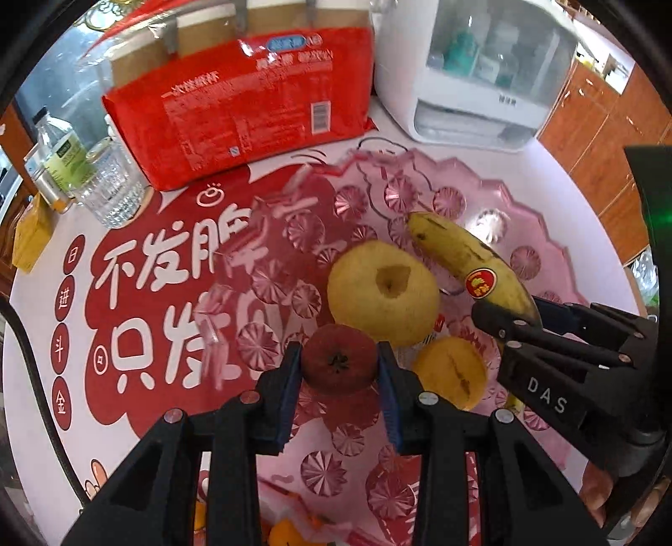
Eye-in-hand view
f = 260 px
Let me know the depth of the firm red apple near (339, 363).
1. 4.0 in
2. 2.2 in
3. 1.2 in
1
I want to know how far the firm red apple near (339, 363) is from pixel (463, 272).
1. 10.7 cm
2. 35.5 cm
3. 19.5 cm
1
